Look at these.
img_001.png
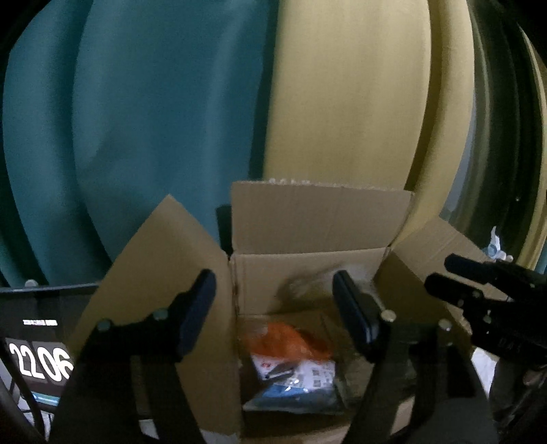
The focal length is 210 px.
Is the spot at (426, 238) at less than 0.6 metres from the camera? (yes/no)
yes
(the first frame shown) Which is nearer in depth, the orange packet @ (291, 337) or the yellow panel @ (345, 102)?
yellow panel
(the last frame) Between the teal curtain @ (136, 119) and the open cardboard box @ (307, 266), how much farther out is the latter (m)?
0.171
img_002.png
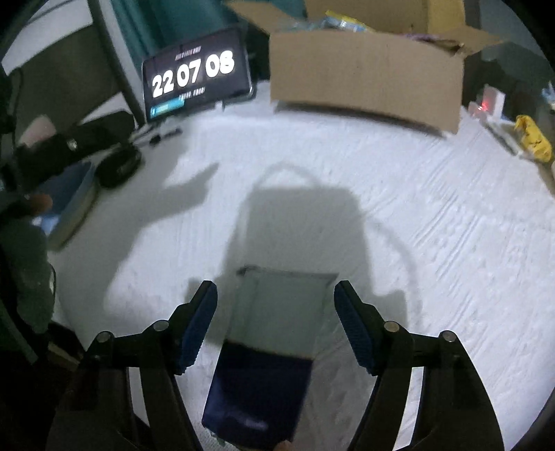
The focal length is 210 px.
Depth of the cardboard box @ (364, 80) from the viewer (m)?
0.199
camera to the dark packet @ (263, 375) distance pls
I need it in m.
0.103
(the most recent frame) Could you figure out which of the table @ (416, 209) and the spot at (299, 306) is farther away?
table @ (416, 209)
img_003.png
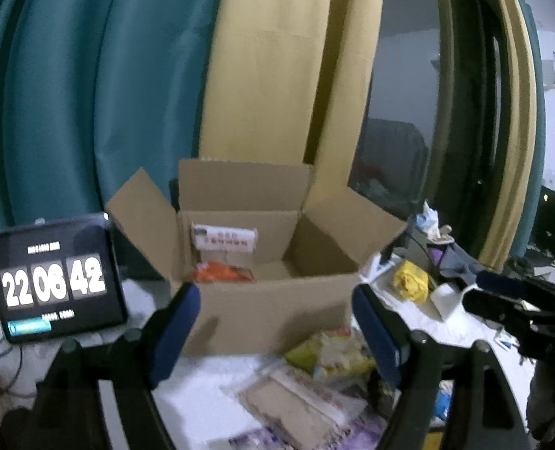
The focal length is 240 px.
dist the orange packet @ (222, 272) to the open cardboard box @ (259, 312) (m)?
0.136
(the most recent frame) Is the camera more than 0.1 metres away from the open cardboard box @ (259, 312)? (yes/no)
yes
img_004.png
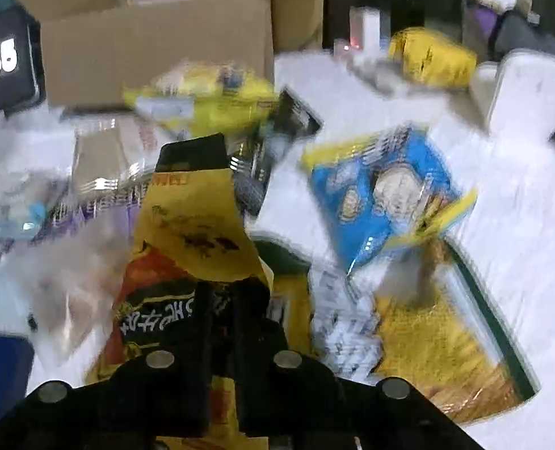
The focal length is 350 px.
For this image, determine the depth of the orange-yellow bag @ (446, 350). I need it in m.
0.134
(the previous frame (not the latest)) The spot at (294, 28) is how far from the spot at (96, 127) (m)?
0.356
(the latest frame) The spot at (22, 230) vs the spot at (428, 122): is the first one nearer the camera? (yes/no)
yes
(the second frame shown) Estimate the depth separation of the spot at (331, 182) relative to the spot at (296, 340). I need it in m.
0.075
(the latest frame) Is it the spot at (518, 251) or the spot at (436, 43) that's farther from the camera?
spot at (436, 43)
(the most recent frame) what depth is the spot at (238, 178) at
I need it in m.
0.242
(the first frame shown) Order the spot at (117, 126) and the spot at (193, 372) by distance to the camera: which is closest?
spot at (193, 372)
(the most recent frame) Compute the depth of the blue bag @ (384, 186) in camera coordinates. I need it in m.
0.218
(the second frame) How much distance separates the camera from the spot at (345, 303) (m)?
0.095
